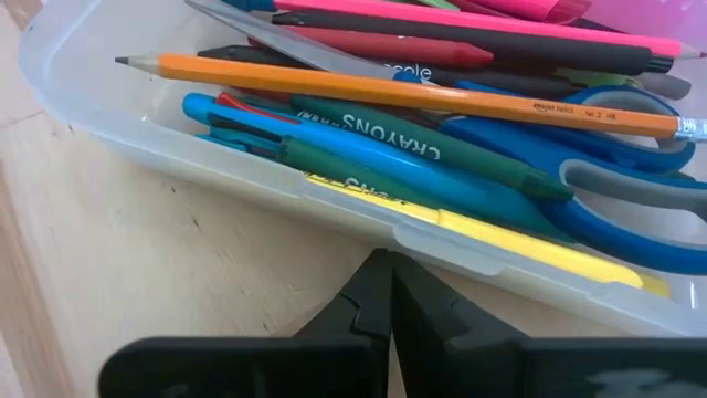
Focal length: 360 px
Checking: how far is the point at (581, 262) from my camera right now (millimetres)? About 92 millimetres.
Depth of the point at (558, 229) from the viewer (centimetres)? About 9.6 centimetres.
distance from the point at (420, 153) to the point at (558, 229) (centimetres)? About 4.2 centimetres.
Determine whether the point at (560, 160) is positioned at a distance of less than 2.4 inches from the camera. Nope.
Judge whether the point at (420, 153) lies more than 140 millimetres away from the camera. Nope.
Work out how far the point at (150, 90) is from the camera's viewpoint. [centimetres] About 12.7 centimetres.
